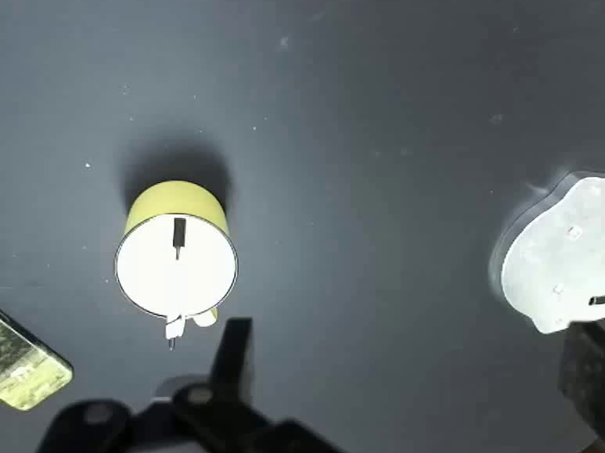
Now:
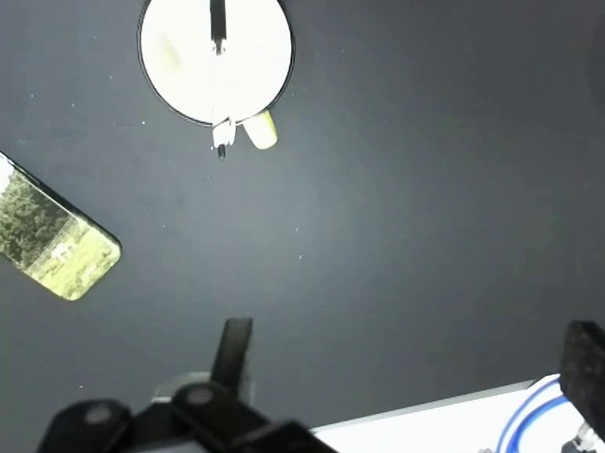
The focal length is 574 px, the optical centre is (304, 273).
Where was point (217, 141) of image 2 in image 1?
[169, 334]
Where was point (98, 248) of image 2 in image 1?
[53, 372]
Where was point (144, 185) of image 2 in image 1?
[100, 326]
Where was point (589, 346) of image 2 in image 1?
on the gripper
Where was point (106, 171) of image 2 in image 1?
[69, 314]
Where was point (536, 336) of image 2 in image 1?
[414, 452]
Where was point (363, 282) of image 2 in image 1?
[276, 407]
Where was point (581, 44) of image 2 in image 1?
[460, 253]
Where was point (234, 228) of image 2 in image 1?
[173, 362]
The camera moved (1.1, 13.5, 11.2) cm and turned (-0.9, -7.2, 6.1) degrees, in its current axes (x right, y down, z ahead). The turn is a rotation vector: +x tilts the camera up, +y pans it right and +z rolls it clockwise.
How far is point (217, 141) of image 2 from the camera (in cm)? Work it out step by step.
Match in image 1: (169, 334)
Lens distortion: small
With the camera's turn undone = (169, 334) rotated by (0.9, 7.2, -6.1) degrees = (250, 334)
Disparity in y = 334 - 141 = 193 px
Pixels from centre = 334 - 273 = 61 px
Depth = (focal length · move down - pixels from centre · move ahead) / disparity = (574 · 13.5 - 61 · 11.2) / 193 = (7749 - 683.2) / 193 = 7065.8 / 193 = 36.6 cm
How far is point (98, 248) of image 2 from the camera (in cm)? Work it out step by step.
Match in image 1: (53, 372)
Lens distortion: small
With the camera's turn undone = (53, 372) rotated by (0.9, 7.2, -6.1) degrees = (146, 380)
Disparity in y = 380 - 248 = 132 px
Pixels from centre = 380 - 273 = 107 px
Depth = (focal length · move down - pixels from centre · move ahead) / disparity = (574 · 13.5 - 107 · 11.2) / 132 = (7749 - 1198.4) / 132 = 6550.6 / 132 = 49.6 cm
